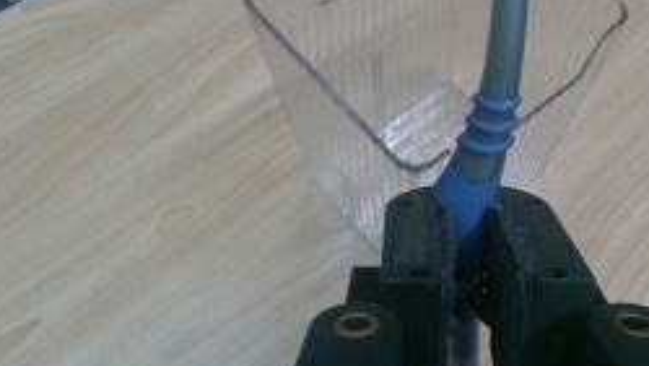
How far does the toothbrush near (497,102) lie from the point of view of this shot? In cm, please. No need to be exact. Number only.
9

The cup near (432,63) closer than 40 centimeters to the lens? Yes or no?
Yes

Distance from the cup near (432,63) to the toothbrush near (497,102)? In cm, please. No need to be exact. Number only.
21

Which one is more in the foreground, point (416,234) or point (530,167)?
point (416,234)

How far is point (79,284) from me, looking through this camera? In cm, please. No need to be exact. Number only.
28

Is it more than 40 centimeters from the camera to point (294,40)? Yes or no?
No

